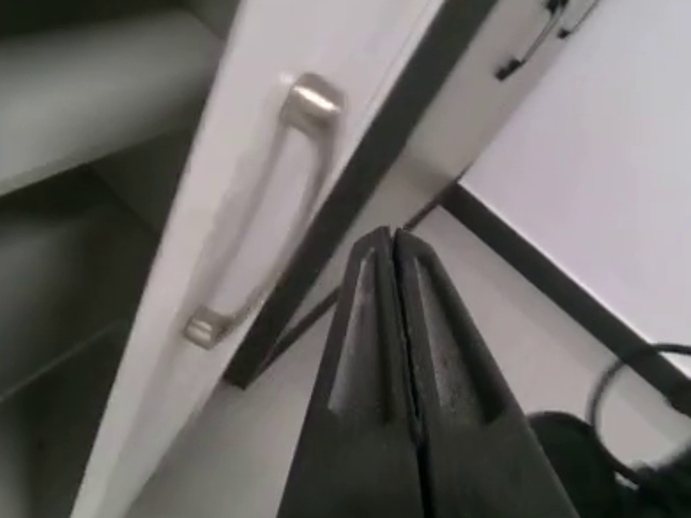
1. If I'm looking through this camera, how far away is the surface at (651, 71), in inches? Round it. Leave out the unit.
34
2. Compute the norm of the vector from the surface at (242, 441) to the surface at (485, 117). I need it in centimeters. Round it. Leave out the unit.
52
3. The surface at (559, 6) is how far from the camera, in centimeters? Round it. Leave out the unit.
57
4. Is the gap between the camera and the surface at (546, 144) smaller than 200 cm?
yes
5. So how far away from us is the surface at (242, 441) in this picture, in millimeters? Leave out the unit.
746
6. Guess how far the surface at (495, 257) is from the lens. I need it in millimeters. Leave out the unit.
1124
